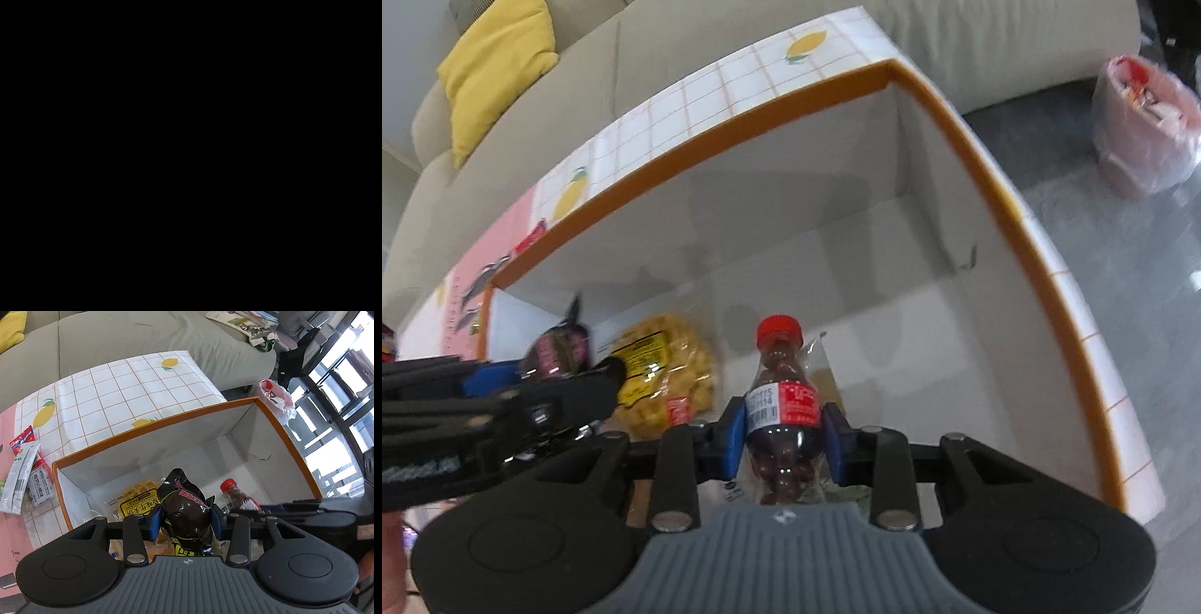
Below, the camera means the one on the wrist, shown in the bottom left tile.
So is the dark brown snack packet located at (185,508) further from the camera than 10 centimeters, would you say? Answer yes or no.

Yes.

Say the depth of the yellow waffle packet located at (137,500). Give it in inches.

About 9.0 inches.

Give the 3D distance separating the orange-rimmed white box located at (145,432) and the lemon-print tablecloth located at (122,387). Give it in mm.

About 228 millimeters.

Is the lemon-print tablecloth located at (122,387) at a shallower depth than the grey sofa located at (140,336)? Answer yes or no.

Yes.

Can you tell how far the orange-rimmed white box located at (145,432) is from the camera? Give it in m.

About 0.185 meters.

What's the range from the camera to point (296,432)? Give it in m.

About 1.629 meters.

